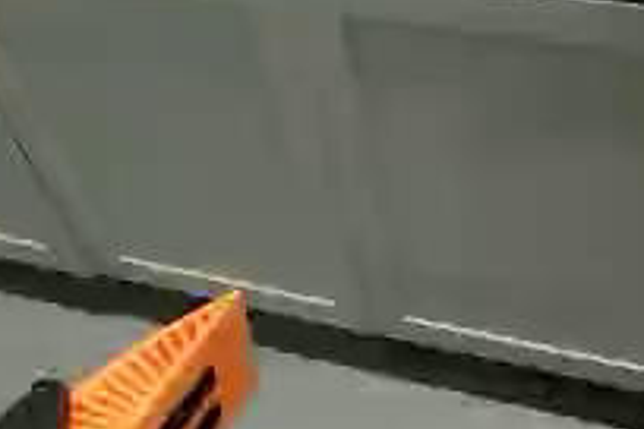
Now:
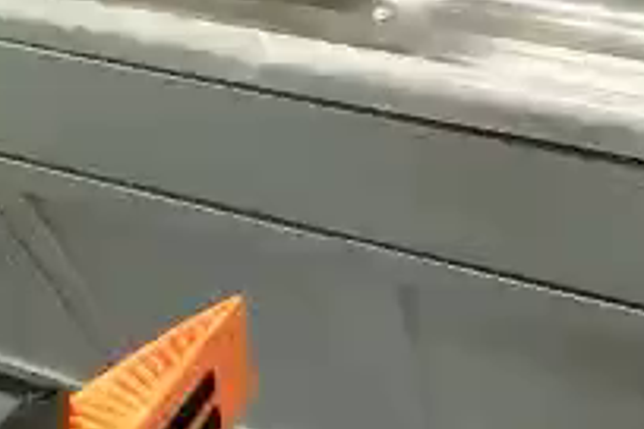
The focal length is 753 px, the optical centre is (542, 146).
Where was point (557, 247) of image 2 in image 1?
out of view
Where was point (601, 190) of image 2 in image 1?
out of view
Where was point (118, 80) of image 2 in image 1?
out of view
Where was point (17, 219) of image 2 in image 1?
out of view
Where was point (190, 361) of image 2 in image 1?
on the gripper
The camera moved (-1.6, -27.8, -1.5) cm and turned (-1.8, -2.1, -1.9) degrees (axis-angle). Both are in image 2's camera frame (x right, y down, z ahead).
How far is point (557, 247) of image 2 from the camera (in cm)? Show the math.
In image 1: out of view, so can't triangulate
Depth by eye ≈ 60.7 cm
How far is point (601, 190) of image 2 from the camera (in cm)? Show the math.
In image 1: out of view, so can't triangulate
Depth by eye ≈ 54.8 cm
